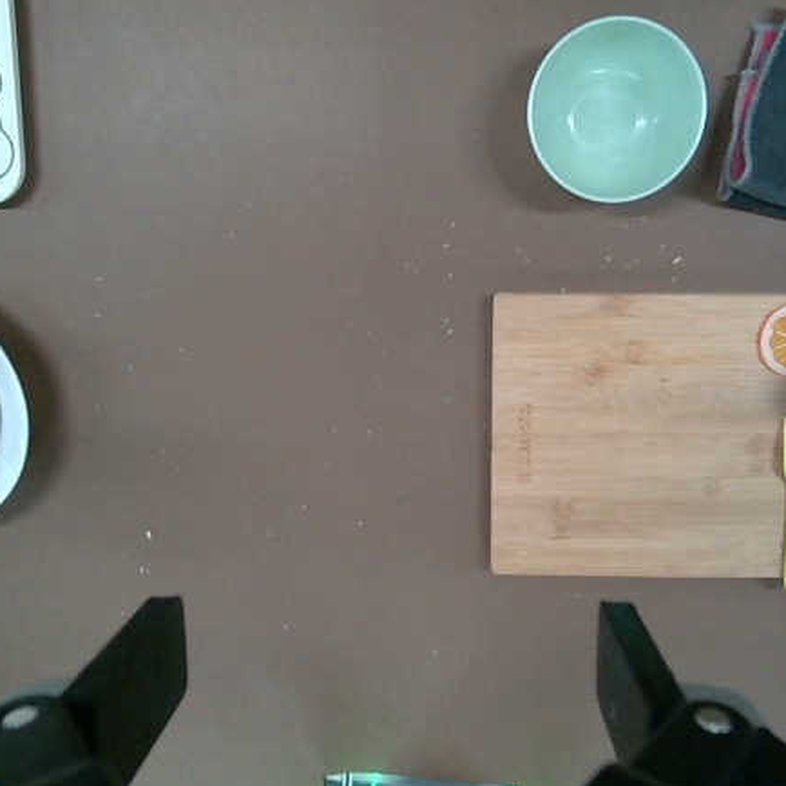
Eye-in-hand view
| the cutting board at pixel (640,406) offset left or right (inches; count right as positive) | 6.7 |
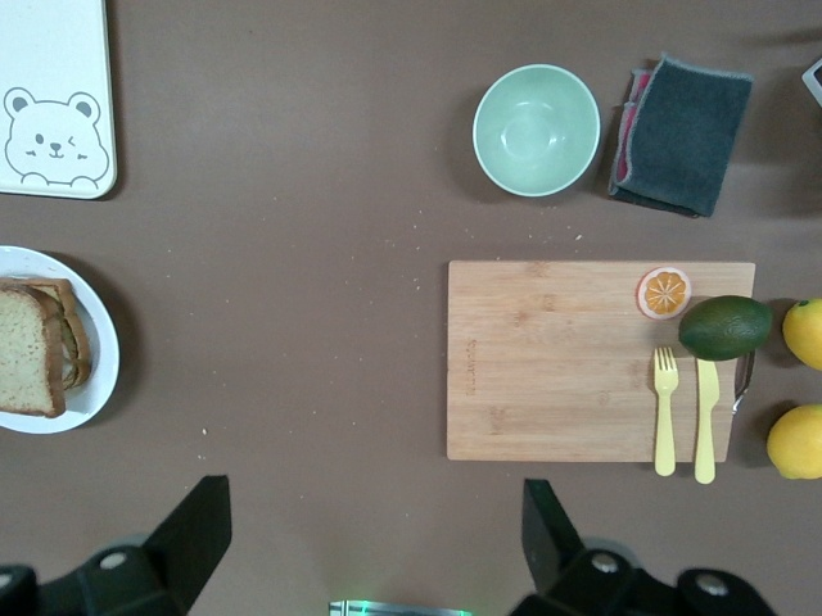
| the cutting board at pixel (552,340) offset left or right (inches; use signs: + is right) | 6.7 |
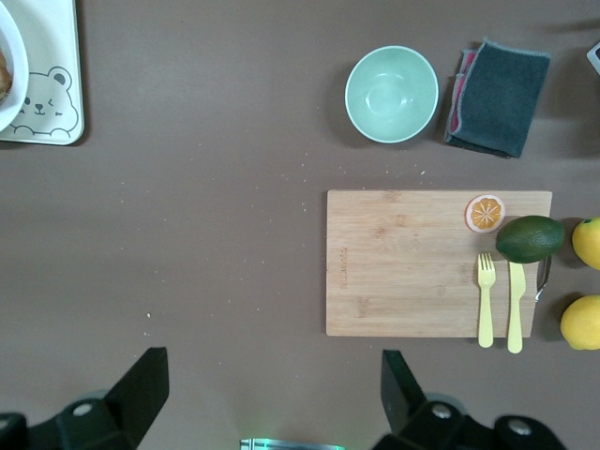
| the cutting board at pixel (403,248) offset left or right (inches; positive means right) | 6.6 |
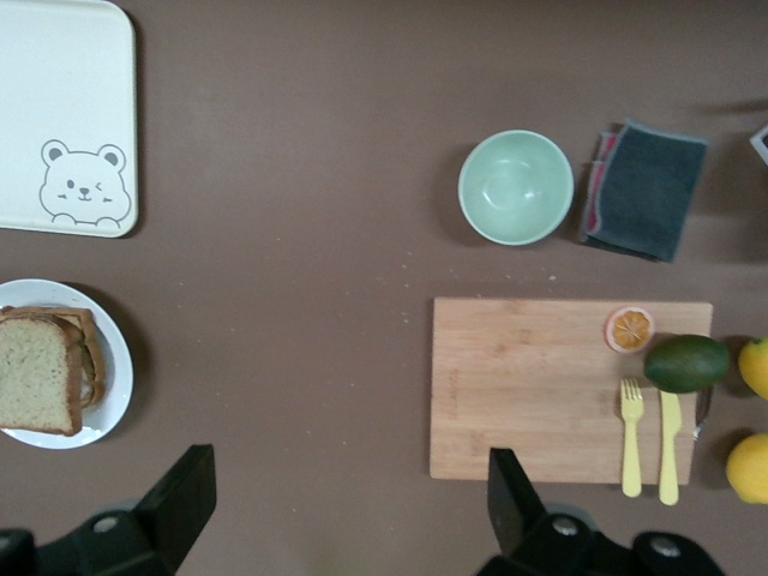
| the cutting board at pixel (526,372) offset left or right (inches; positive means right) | 7.3 |
